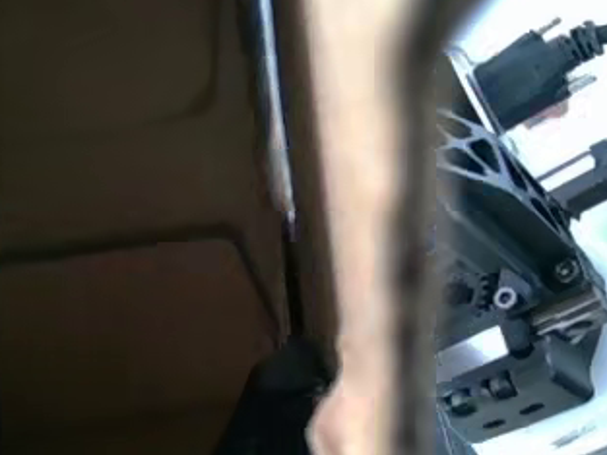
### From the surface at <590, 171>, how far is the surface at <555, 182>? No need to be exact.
9 mm

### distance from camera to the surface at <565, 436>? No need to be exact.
201 mm

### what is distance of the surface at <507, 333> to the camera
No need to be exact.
160 mm

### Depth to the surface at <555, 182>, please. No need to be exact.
187 mm

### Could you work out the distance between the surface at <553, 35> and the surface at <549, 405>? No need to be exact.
96 mm

